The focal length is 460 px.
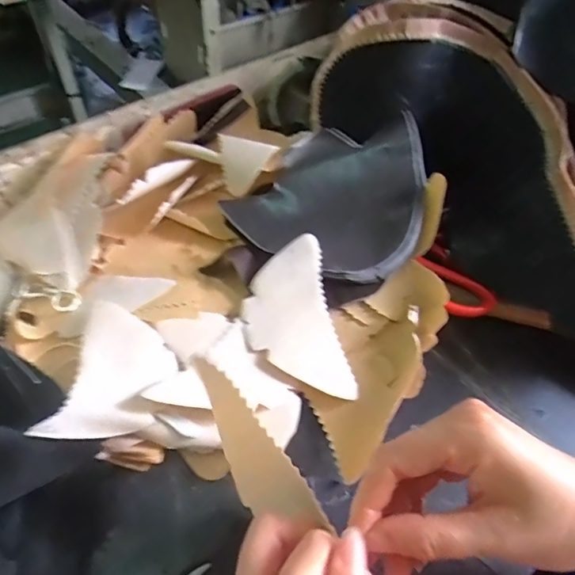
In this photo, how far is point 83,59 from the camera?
5.551 feet

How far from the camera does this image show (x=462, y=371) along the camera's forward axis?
400mm

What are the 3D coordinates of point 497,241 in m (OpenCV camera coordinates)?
(0.196, -0.042, 0.431)

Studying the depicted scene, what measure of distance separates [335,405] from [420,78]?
12.32 inches

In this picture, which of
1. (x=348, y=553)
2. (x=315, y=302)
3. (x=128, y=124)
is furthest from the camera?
(x=128, y=124)

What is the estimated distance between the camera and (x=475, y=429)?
209 mm

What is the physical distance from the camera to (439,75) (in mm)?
435

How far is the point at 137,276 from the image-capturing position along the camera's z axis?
41.8cm

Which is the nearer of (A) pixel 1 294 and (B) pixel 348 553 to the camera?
(B) pixel 348 553

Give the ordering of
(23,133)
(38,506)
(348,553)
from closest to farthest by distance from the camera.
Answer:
(348,553)
(38,506)
(23,133)

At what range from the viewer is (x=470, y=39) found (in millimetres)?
443

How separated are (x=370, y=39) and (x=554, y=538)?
0.403m

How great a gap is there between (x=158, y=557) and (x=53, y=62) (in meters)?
1.504

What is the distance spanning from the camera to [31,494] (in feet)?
0.960

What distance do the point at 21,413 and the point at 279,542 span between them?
0.670 feet

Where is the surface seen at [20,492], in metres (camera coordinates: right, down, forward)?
(-0.168, 0.129, 0.291)

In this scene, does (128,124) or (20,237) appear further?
(128,124)

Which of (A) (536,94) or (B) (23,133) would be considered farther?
(B) (23,133)

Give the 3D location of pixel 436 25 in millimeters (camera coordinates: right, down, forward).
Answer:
(136, -239, 423)

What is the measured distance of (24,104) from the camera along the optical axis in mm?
1523

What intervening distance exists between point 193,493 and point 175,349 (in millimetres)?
105

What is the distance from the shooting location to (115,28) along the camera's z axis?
7.341ft

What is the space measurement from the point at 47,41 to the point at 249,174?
1.181 metres
